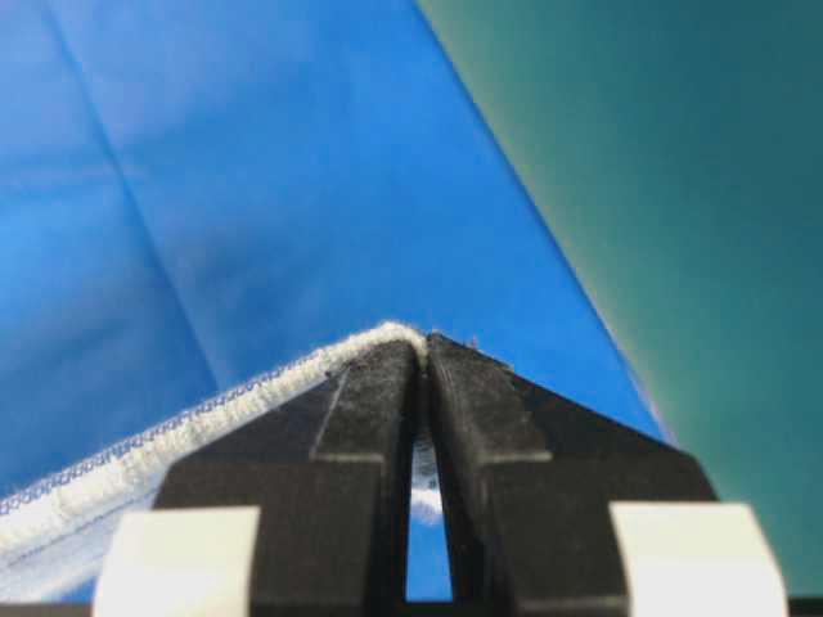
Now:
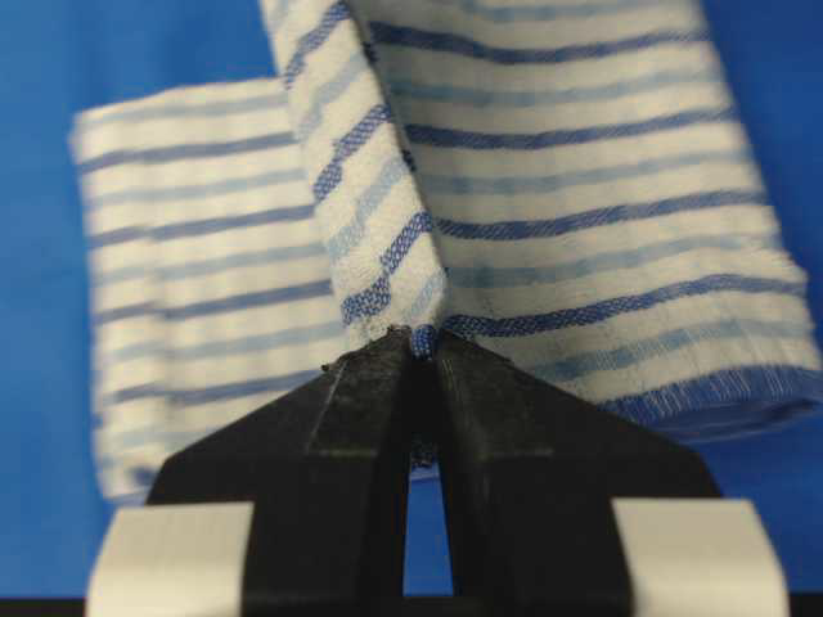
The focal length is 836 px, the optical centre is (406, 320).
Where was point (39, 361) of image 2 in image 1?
out of view
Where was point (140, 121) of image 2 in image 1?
out of view
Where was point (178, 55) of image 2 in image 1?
out of view
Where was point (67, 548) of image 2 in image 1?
out of view
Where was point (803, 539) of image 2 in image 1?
out of view
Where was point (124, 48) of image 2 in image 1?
out of view
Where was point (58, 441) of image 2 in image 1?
out of view
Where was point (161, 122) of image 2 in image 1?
out of view
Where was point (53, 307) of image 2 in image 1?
out of view
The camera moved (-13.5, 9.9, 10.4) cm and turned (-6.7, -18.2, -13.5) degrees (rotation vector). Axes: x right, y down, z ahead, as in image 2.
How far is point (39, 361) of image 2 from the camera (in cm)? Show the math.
Same point in image 1: out of view, so can't triangulate
Depth by eye ~ 25.9 cm
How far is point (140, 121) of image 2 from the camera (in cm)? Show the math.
Same point in image 1: out of view, so can't triangulate
Depth by eye ~ 27.4 cm
